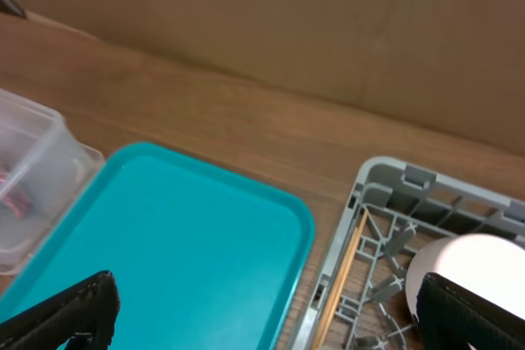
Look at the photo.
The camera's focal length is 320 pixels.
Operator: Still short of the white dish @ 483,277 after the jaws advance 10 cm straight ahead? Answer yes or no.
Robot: Yes
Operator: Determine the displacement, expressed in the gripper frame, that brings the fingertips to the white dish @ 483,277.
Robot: Right: 17.8 cm, down: 11.4 cm, forward: 12.9 cm
